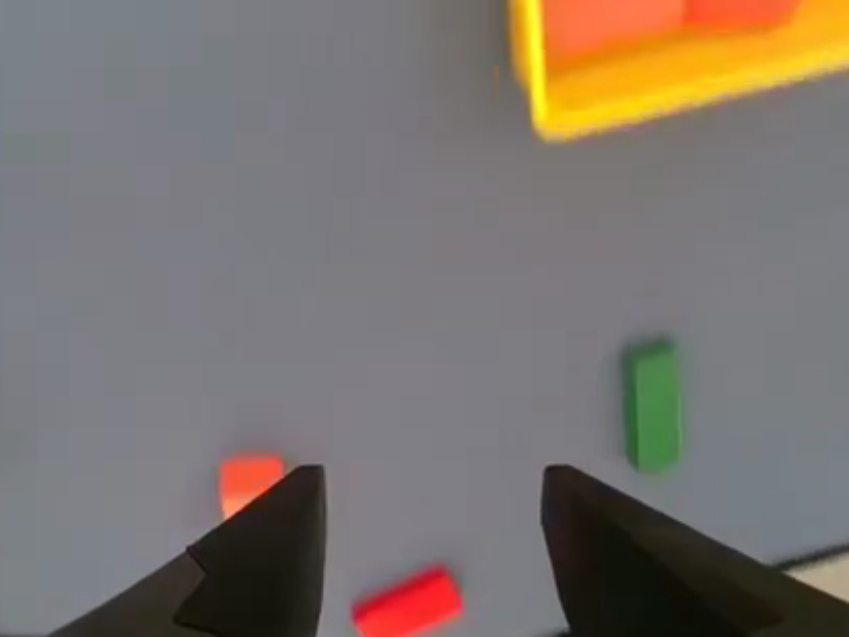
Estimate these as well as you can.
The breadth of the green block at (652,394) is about 2.9 cm.
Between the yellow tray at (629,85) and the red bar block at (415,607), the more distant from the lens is the red bar block.
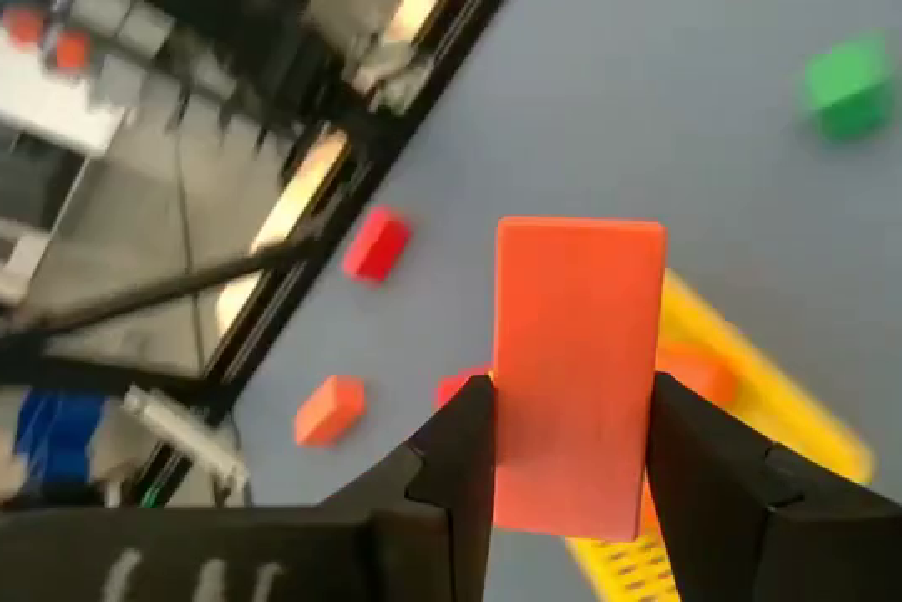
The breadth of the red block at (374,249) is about 3.9 cm.
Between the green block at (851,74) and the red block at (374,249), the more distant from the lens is the red block.
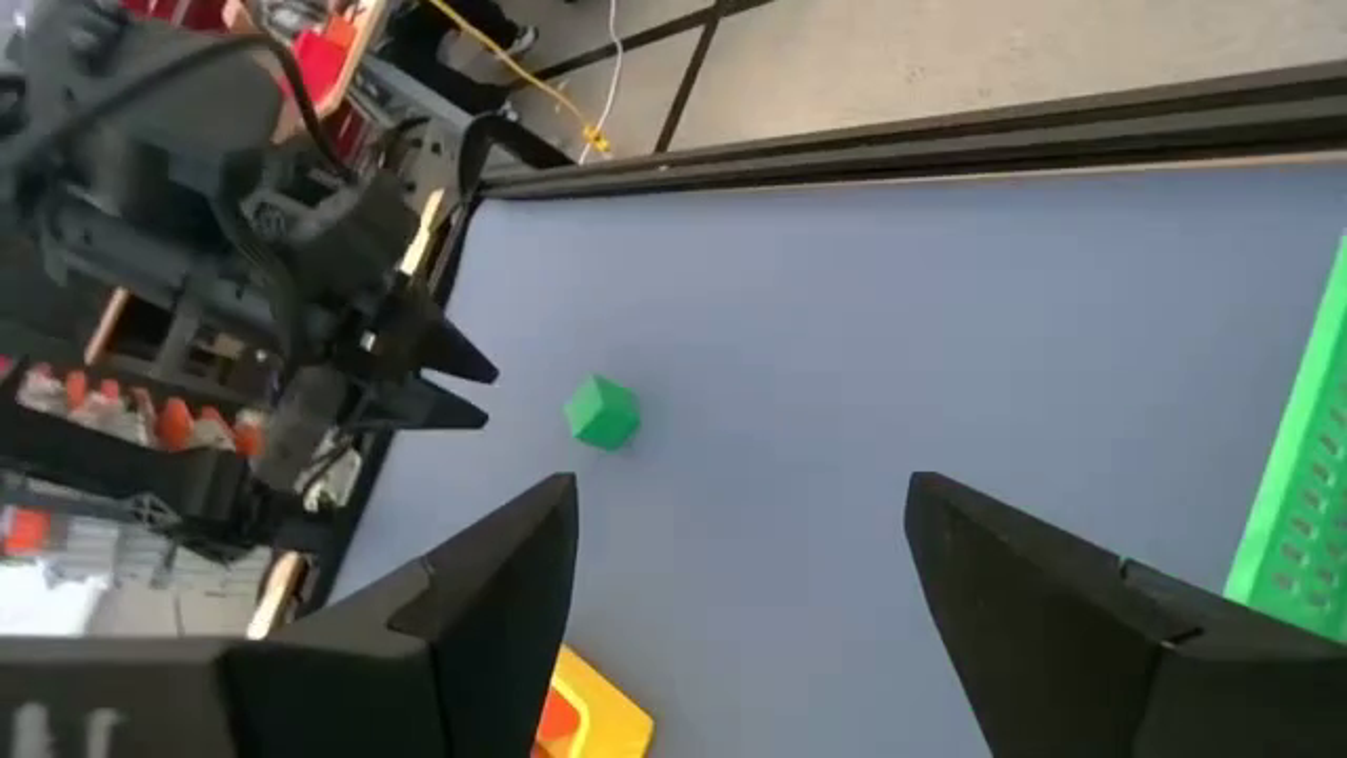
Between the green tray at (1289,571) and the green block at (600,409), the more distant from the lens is the green block.
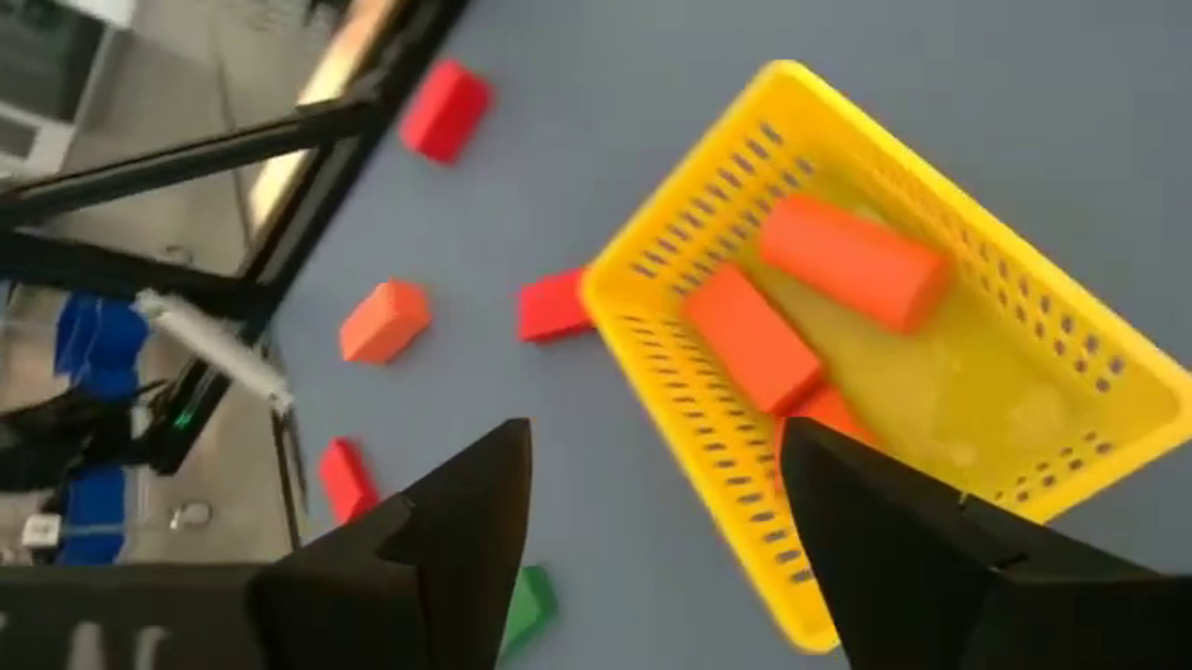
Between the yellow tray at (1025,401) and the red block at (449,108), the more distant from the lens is the red block.
